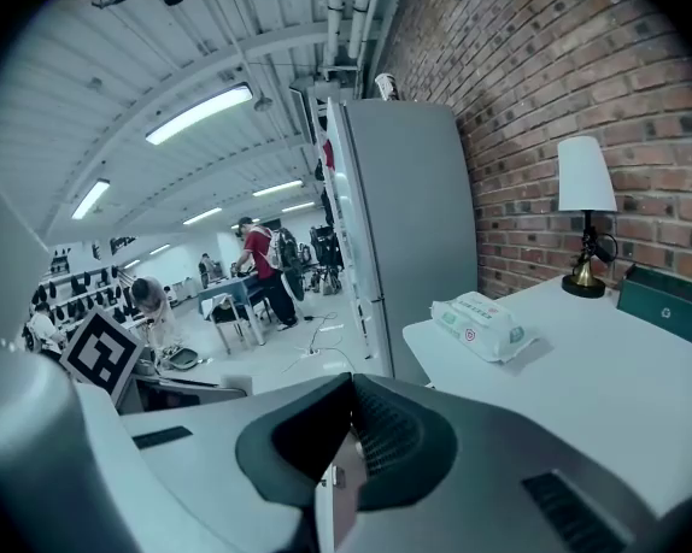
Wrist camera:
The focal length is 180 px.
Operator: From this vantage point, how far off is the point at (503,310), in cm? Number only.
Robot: 26.6
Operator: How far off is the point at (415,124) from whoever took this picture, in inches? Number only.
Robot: 24.3
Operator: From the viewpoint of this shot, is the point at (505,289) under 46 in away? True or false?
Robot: True.
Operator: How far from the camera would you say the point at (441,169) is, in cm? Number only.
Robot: 66.5
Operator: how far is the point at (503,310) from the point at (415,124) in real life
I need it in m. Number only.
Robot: 0.792
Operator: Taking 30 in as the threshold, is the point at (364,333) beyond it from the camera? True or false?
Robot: True.
